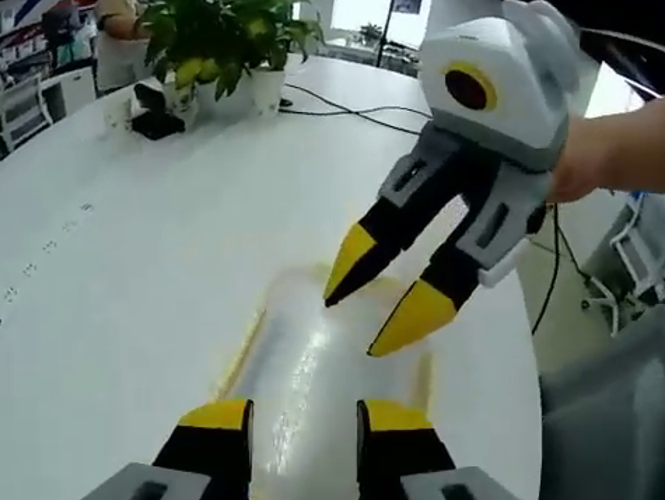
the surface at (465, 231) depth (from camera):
14 centimeters
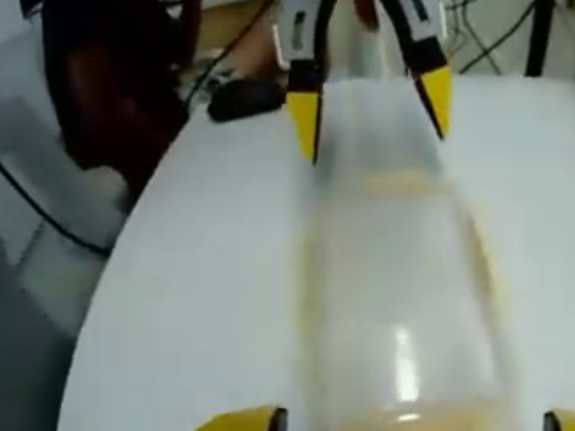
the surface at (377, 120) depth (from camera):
35 centimeters
